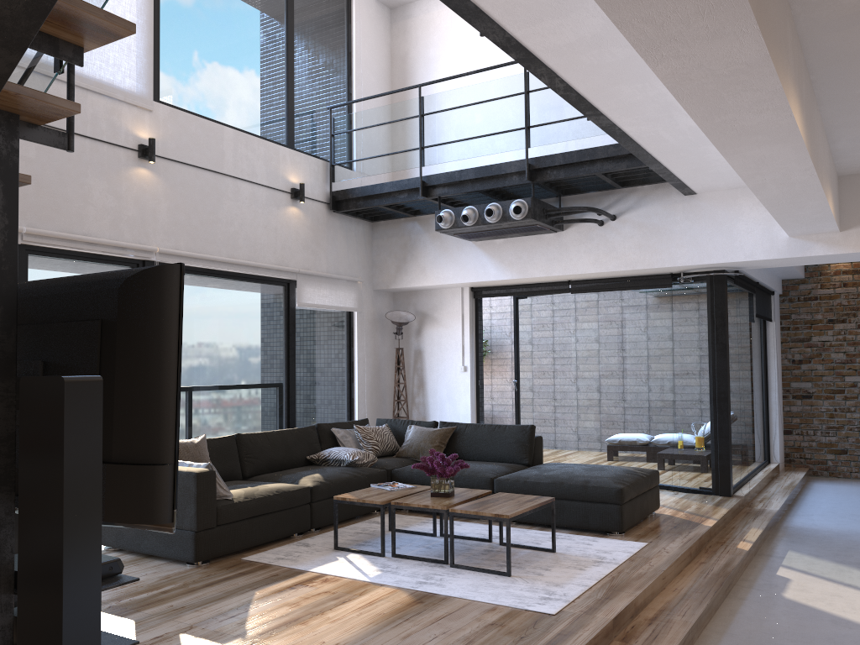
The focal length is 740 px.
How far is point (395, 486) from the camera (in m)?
5.264
